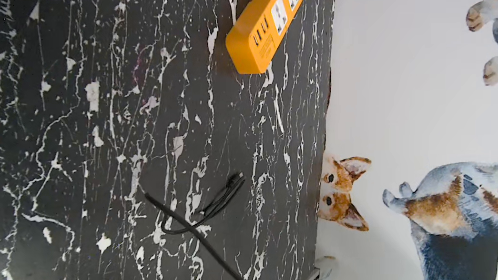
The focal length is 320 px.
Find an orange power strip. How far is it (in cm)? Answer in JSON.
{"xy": [260, 28], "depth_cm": 35.5}
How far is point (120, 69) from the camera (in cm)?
24.3
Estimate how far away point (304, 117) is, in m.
0.56
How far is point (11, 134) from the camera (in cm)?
18.4
